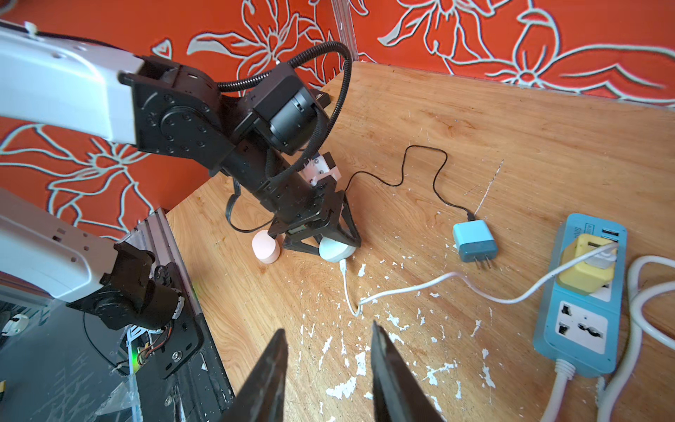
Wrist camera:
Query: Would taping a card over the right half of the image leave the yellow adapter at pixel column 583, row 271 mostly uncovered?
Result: No
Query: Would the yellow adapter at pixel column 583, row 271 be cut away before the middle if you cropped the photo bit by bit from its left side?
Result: No
